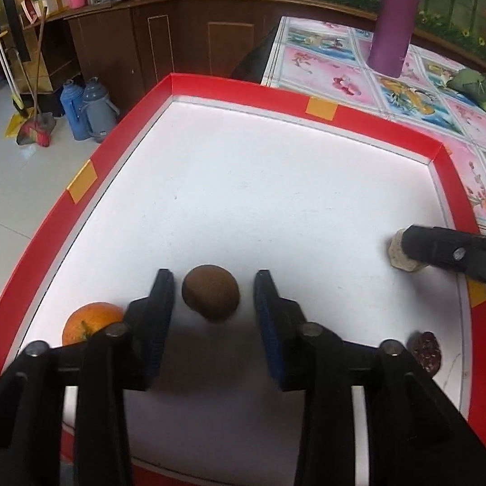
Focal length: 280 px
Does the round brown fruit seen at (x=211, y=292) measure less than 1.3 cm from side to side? No
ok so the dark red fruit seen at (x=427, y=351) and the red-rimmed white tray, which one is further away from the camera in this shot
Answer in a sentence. The red-rimmed white tray lies farther out.
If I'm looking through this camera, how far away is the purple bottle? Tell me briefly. 26.3 cm, roughly.
